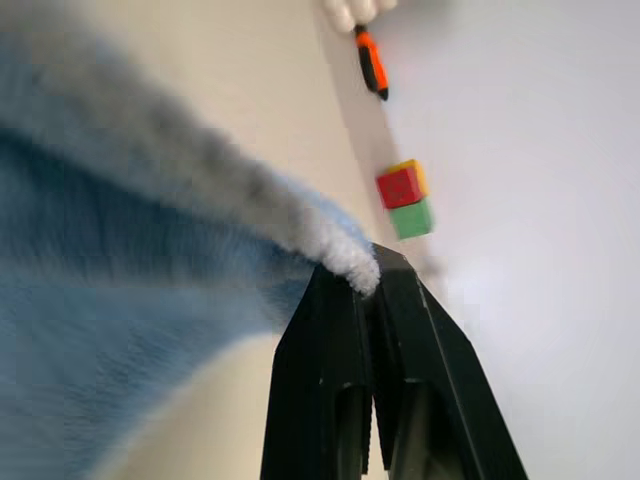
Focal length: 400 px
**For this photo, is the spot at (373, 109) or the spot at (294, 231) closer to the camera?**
spot at (294, 231)

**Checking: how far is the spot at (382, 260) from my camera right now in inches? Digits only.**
3.0

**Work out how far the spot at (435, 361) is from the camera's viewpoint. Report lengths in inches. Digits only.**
2.4

